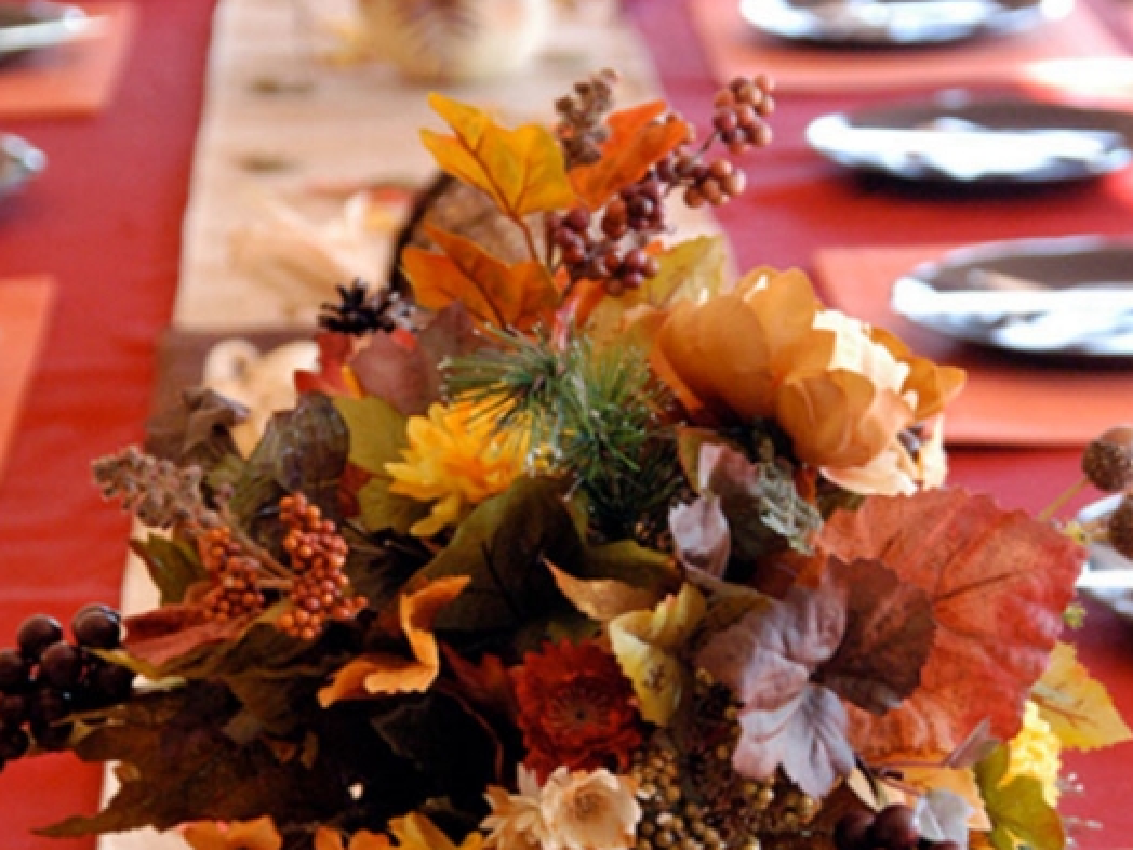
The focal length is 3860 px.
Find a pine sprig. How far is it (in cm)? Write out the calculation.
Position in the image: (584, 422)
Endpoints: (496, 347), (673, 500)
Span in the image = √((673 - 496)² + (500 - 347)²) = 234 px
Physical span ≈ 9.8 cm
Depth = focal length × physical span / span in the image = 3860 × 9.8 / 234 = 161.7 cm
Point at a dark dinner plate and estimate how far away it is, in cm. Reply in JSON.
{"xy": [989, 139], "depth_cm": 305.7}
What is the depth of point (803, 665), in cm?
154.8
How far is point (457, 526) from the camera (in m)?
1.603
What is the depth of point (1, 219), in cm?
301.0
